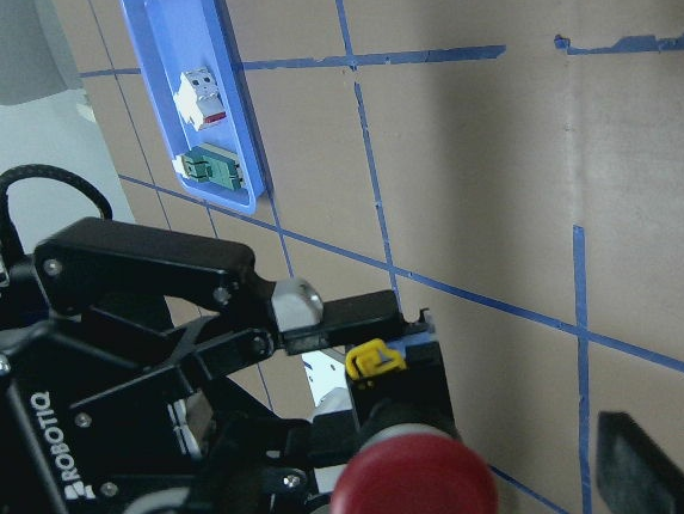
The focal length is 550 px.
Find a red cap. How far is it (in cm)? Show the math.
Pixel: (412, 472)
Opposite edges: (343, 473), (490, 473)
Span in pixels = 490 - 343 = 147 px
True span ≈ 3.9 cm
Distance = focal length · true span / span in pixels = 550 · 3.9 / 147 = 14.6 cm
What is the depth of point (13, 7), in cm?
141.2
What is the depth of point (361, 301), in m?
0.184
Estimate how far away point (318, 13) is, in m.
0.561
